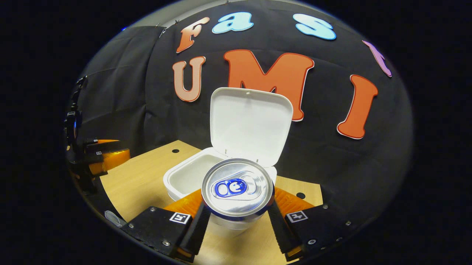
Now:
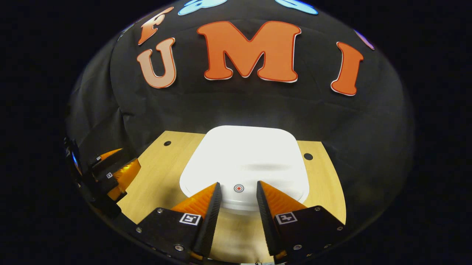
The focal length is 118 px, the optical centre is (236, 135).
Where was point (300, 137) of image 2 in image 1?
[299, 177]
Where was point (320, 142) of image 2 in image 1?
[318, 185]
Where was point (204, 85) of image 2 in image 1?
hidden
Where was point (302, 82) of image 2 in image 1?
[308, 122]
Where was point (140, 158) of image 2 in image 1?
[144, 154]
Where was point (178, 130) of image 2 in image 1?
[189, 143]
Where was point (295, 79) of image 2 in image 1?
[301, 118]
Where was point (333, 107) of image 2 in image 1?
[337, 149]
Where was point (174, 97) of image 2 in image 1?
[194, 113]
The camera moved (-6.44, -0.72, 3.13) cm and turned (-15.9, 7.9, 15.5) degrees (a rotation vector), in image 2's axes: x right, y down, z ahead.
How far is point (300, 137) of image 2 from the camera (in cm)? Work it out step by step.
In image 1: (299, 177)
Lens distortion: too large to triangulate
Depth ≈ 57.5 cm
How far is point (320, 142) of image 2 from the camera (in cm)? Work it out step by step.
In image 1: (318, 185)
Lens distortion: too large to triangulate
Depth ≈ 59.8 cm
